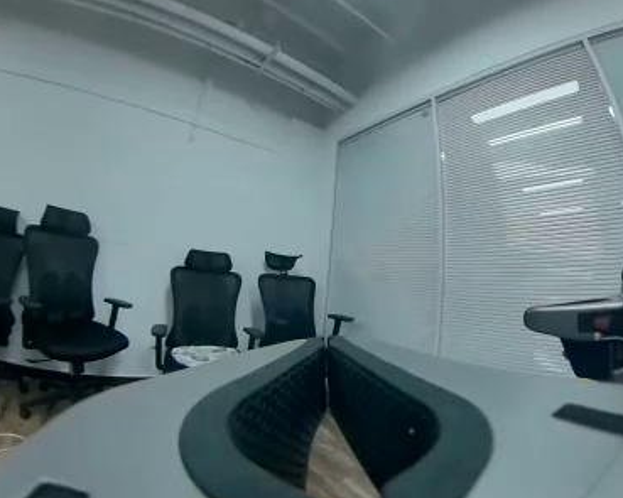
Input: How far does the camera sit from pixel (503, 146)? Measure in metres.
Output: Around 1.190 m
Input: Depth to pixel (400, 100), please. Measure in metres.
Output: Around 1.792 m
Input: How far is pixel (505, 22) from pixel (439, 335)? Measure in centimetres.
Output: Around 214.1 cm
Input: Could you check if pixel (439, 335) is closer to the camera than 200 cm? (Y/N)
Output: Y
